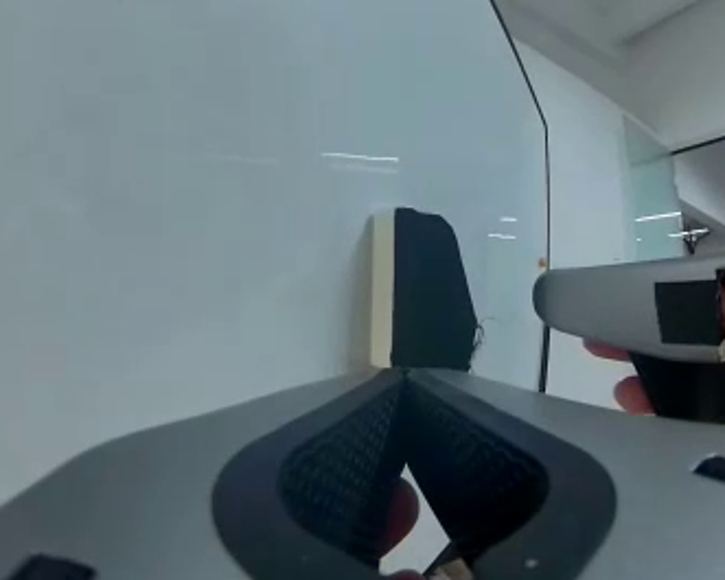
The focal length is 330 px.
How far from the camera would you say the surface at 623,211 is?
~1.573 m.
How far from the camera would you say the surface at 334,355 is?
~0.214 m.
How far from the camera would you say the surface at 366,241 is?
~0.228 m.
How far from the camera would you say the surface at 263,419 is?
~0.083 m.
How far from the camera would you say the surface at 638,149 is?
~1.708 m.
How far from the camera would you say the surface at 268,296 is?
~0.173 m.
